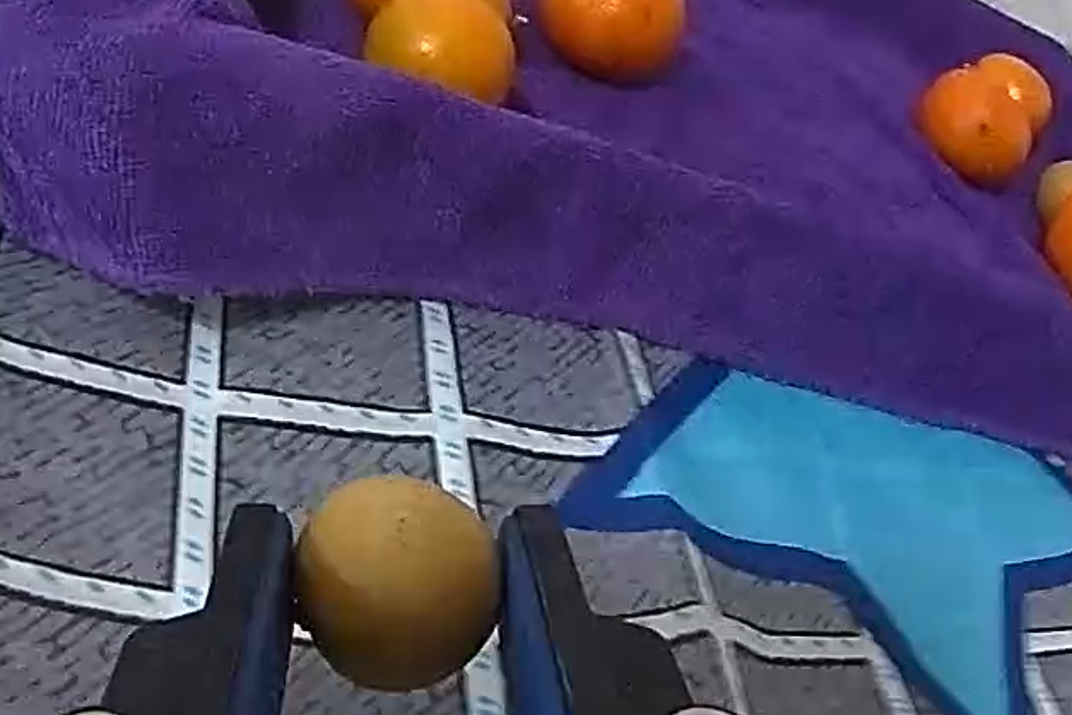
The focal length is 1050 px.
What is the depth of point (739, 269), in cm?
19.9
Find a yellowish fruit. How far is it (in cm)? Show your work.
Position in the image: (394, 560)
Edges: (396, 476), (396, 691)
Span in the image = 691 - 476 = 215 px
Real span ≈ 2.3 cm
Distance = focal length · real span / span in the image = 1050 · 2.3 / 215 = 11.2 cm
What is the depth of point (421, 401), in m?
0.182
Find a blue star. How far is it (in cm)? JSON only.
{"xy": [936, 529], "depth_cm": 19.9}
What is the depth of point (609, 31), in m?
0.264
